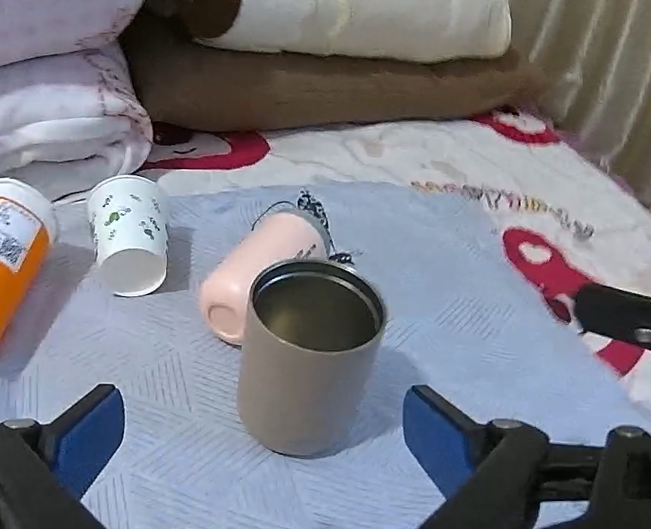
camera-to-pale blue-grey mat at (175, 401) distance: 361 millimeters
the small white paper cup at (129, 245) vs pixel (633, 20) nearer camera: The small white paper cup at (129, 245)
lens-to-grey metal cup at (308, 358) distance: 288 millimeters
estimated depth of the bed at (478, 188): 719 millimeters
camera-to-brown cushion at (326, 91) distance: 720 millimeters
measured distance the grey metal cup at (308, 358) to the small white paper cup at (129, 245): 187 millimeters
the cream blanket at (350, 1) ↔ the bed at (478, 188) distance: 290 millimeters
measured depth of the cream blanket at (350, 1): 649 millimeters
